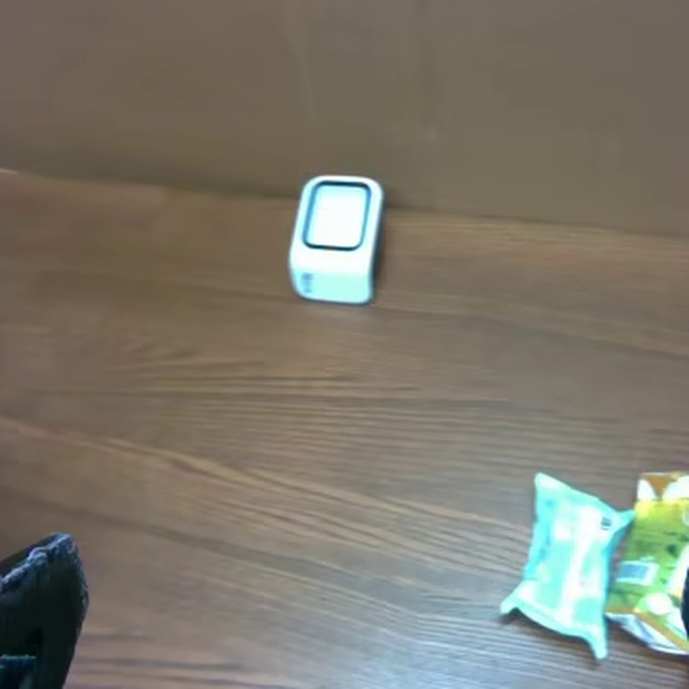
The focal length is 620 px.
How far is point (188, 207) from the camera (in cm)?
83.8
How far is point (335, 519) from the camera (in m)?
0.56
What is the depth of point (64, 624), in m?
0.09
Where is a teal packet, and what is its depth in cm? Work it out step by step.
Position in the image: (559, 596)
Endpoints: (553, 631), (590, 496)
Size in the image = √((590 − 553)² + (631 − 496)²) = 140 px
Real size ≈ 11.1 cm
Distance from the camera = focal length × real size ÷ size in the image = 620 × 11.1 ÷ 140 = 49.2 cm
